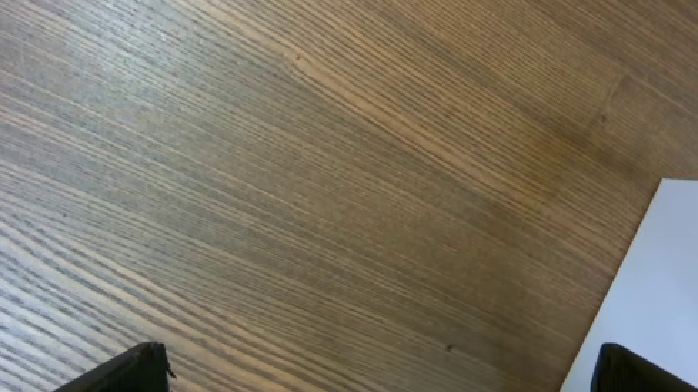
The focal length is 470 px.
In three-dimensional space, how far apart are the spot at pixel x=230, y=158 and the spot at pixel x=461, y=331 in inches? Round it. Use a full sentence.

The spot at pixel x=230, y=158 and the spot at pixel x=461, y=331 sit about 6 in from each other.

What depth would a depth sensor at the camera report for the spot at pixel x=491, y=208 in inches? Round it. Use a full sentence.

The camera sees the spot at pixel x=491, y=208 at a depth of 10 in.

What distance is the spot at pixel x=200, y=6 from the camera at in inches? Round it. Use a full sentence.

The depth of the spot at pixel x=200, y=6 is 9 in.

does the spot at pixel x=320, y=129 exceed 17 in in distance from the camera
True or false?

false

